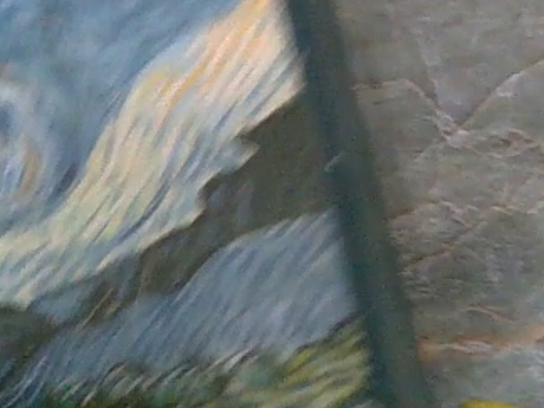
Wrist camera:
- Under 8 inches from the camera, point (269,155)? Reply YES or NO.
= YES
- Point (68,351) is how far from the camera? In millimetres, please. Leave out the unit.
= 91
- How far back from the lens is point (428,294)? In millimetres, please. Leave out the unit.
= 151
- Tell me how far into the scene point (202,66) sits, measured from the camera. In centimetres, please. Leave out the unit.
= 8.9
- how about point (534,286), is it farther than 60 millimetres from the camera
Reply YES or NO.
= YES
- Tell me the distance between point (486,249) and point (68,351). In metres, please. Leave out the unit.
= 0.096
